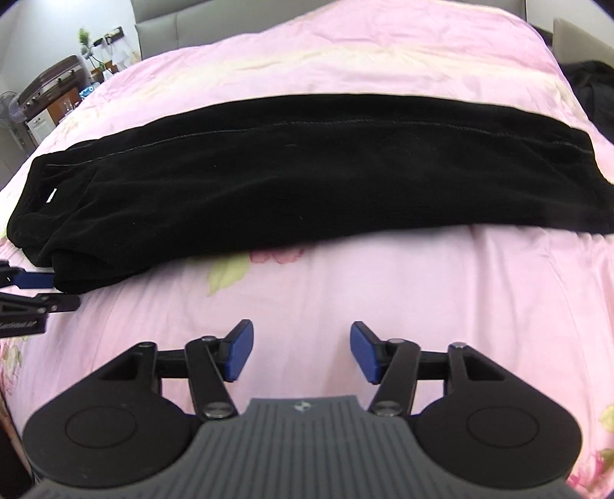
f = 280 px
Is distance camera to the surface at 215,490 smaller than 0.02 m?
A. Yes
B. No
B. No
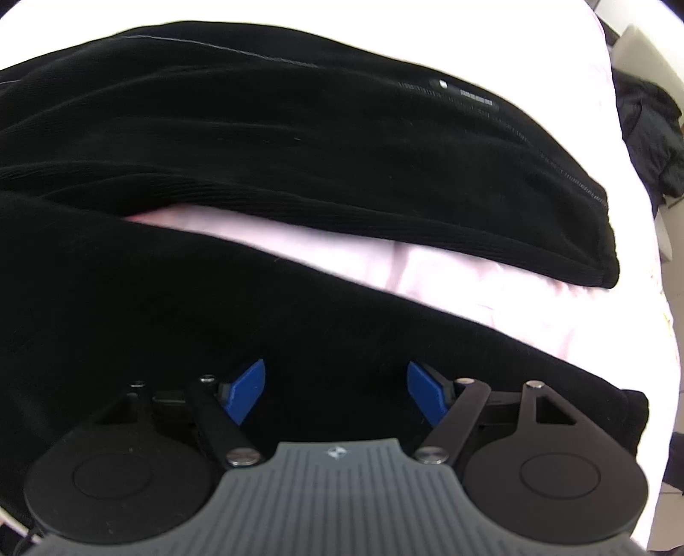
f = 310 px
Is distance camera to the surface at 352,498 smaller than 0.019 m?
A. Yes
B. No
B. No
